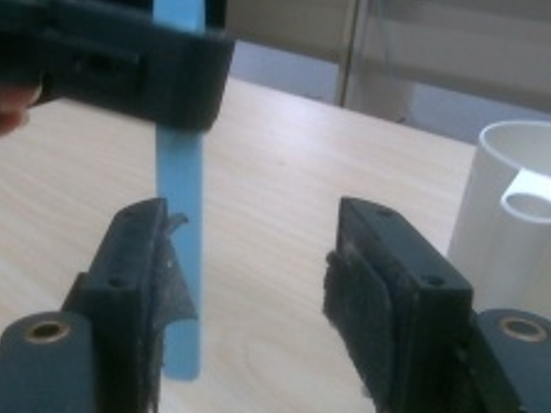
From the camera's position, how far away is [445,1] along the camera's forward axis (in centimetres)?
154.0

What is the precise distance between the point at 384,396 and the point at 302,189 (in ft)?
1.14

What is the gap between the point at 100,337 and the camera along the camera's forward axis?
69 millimetres

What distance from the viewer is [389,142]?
0.52 m

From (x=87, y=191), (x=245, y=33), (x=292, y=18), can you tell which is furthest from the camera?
(x=245, y=33)

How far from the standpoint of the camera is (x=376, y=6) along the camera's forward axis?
1.64 metres

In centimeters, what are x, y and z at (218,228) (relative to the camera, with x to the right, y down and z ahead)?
(-4.0, 1.5, 36.8)

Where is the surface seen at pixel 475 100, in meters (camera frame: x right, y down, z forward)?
(0.566, -0.305, 1.623)

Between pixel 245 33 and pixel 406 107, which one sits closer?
pixel 406 107

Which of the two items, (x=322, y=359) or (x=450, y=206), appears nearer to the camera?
(x=322, y=359)

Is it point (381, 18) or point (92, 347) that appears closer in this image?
point (92, 347)

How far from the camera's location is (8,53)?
0.11m

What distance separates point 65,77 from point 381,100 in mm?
1733

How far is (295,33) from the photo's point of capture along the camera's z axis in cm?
181.8

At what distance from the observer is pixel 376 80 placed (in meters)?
1.76

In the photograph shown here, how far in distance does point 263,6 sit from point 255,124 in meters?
1.45

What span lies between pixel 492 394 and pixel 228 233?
30.2 cm

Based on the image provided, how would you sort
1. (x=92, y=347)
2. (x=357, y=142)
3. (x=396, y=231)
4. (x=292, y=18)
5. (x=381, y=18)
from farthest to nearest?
(x=292, y=18), (x=381, y=18), (x=357, y=142), (x=396, y=231), (x=92, y=347)

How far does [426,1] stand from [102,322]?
5.478 ft

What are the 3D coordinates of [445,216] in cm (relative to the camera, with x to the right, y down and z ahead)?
(12.1, 0.7, 40.7)

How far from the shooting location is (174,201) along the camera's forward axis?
0.13m

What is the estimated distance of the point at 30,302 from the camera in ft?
0.94

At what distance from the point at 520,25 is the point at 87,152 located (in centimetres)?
135.9
